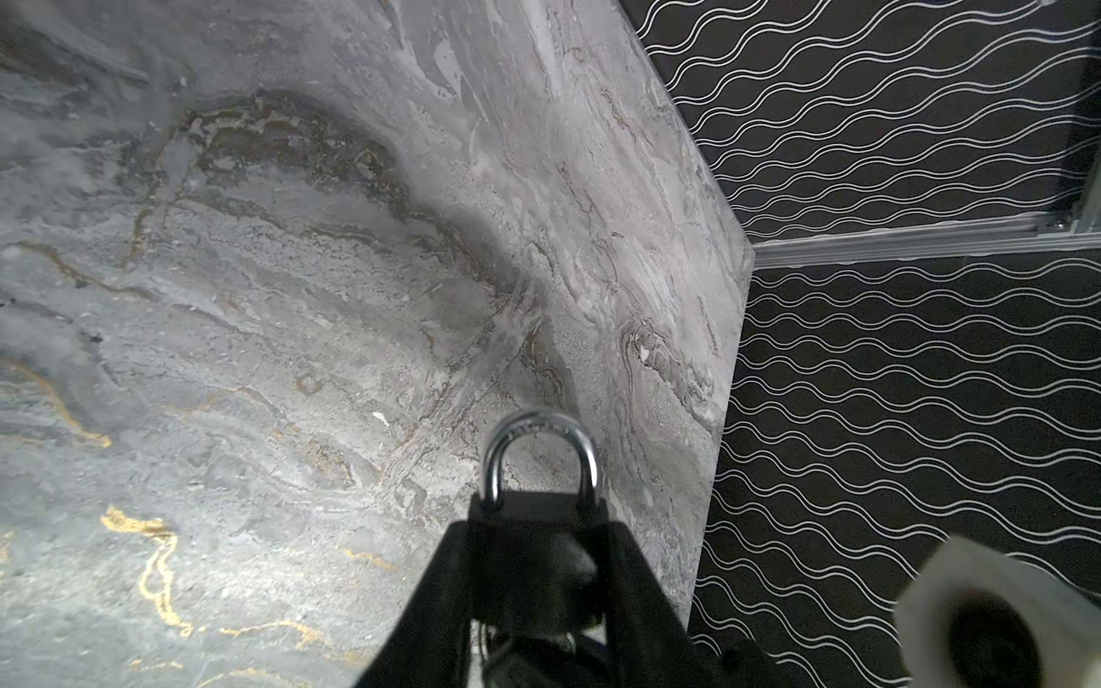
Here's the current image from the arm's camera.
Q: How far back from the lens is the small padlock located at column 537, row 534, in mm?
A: About 83 mm
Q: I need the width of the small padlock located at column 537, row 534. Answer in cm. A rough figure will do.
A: About 3 cm
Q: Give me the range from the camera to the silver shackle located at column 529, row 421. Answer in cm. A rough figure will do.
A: About 9 cm
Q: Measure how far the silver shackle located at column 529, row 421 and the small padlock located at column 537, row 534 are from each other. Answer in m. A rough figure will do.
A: About 0.02 m
